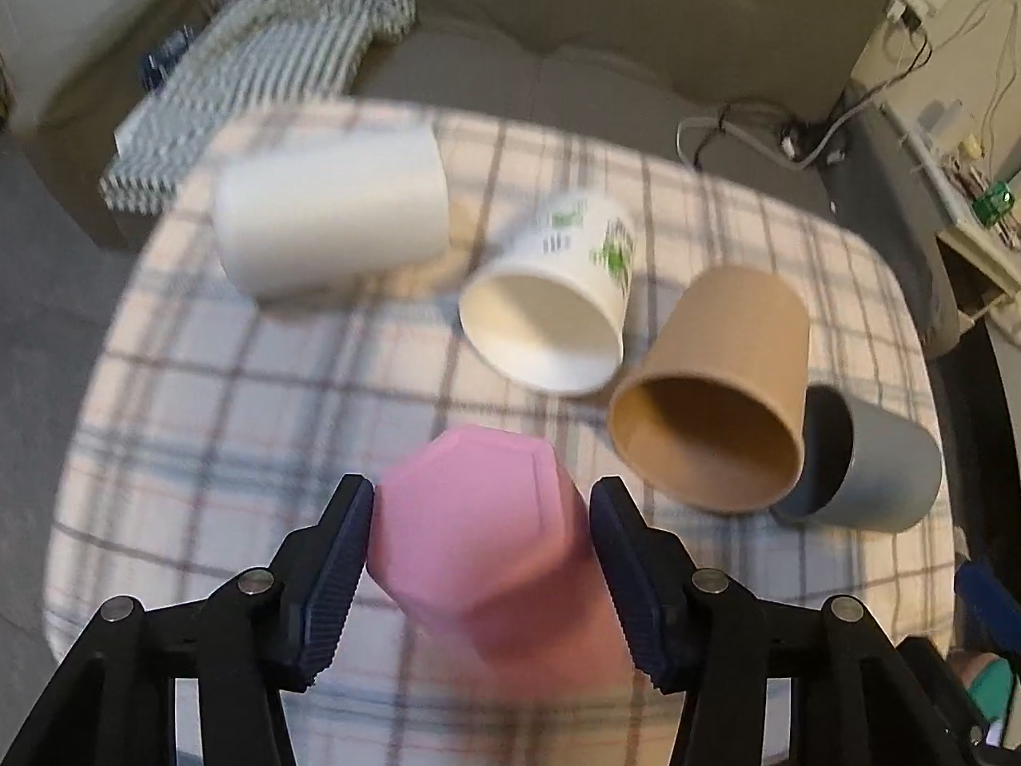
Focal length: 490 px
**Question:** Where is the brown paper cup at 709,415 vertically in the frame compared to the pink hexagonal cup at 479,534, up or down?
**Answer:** up

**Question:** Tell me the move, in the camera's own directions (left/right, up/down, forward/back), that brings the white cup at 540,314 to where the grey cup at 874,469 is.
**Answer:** right by 157 mm, down by 70 mm and back by 37 mm

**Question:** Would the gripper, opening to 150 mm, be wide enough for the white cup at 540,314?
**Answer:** yes

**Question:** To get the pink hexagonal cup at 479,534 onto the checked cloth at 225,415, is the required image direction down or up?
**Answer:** up

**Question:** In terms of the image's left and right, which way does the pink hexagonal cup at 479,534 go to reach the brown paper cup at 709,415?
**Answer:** right

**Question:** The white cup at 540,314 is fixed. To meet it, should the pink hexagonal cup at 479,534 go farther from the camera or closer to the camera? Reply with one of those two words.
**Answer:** farther

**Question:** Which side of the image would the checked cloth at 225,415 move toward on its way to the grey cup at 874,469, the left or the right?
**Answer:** right

